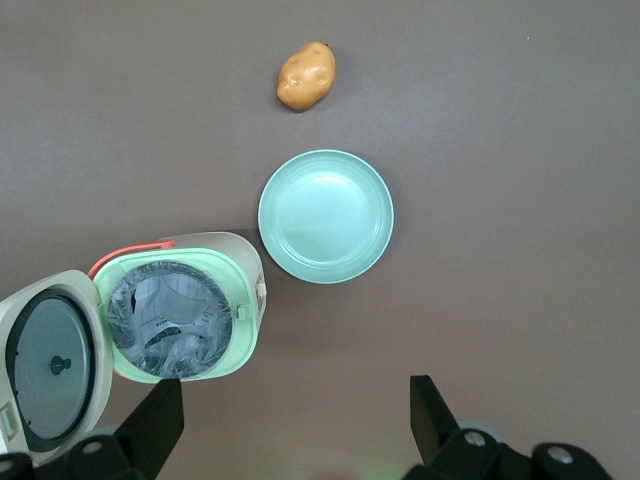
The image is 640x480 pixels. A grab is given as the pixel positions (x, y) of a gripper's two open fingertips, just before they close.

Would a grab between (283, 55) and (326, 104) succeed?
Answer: Yes

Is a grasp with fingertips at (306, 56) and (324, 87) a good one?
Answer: No

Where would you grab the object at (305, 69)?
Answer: [[287, 52], [327, 104]]

